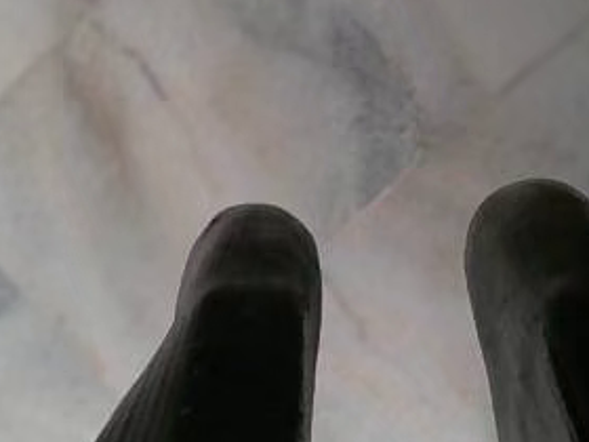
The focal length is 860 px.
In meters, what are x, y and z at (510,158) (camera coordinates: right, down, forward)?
(0.157, -0.046, 0.615)

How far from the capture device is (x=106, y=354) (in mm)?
671

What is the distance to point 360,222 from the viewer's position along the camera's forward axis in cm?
63.7

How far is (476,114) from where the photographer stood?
0.62 meters

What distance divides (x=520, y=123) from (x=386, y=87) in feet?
0.34

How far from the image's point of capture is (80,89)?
2.236 feet

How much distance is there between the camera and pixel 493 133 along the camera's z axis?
61.8 centimetres

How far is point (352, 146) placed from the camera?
63.9cm

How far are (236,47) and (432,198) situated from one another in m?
0.19

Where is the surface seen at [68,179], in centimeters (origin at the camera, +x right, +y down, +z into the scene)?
(-17.7, -3.3, 68.2)

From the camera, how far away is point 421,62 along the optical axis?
2.069 feet

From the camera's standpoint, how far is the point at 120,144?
2.211ft

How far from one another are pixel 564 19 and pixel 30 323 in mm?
468

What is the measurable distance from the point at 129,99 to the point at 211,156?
81 mm

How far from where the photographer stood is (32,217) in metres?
0.69

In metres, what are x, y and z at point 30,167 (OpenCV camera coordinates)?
(-0.208, -0.043, 0.688)
